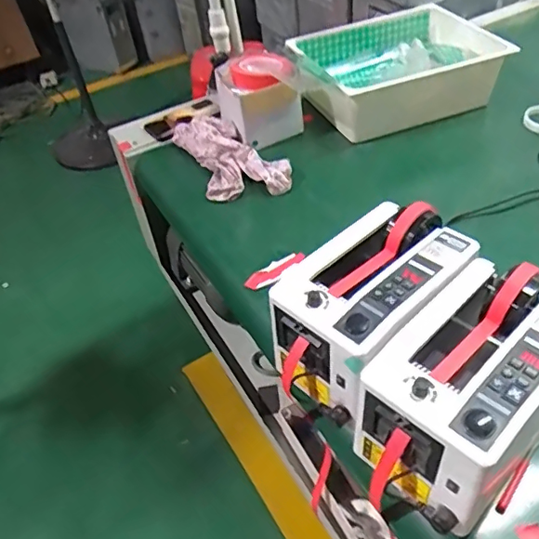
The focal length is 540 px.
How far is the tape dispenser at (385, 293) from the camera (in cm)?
62.6
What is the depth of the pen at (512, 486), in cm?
54.4
